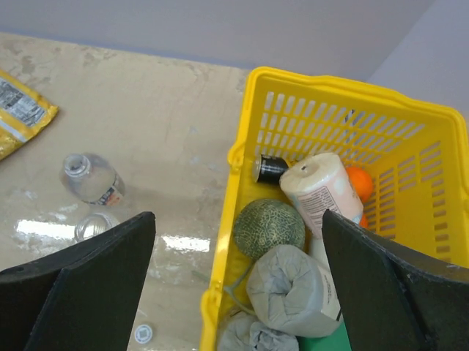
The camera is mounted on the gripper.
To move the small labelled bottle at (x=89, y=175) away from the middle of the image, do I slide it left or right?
Left.
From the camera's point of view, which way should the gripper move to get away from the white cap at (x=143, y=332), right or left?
Right.
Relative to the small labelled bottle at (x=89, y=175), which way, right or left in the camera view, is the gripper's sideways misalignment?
Right.
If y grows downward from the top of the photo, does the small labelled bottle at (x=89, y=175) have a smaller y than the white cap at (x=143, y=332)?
Yes.
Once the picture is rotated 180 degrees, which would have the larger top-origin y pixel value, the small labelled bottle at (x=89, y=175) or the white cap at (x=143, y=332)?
The small labelled bottle.
